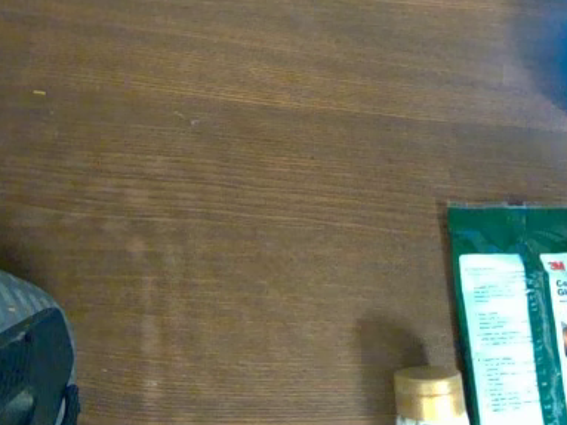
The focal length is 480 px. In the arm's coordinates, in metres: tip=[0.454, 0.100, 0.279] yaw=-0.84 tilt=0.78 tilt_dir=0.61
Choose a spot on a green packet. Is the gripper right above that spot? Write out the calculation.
Green packet: at (526, 246)
Going straight down, the gripper lands at: (267, 323)
Error right in the picture ≈ 0.215 m
Error up in the picture ≈ 0.063 m
Picture right, in the arm's axes = (cos(yaw), sin(yaw)) = (cos(-0.84), sin(-0.84)) = (0.667, -0.745)
Picture up, in the arm's axes = (-sin(yaw), cos(yaw)) = (0.745, 0.667)
Move = error right × picture right + error up × picture up = 0.215 × (0.667, -0.745) + 0.063 × (0.745, 0.667) = (0.190, -0.118) m
New position = tip + move = (0.454, 0.100) + (0.190, -0.118) = (0.644, -0.018) m
Length of the move = √(0.190² + (-0.118)²) = 0.224 m
Lined up (within 0.02 m)? 0.224 ≥ 0.02, so no
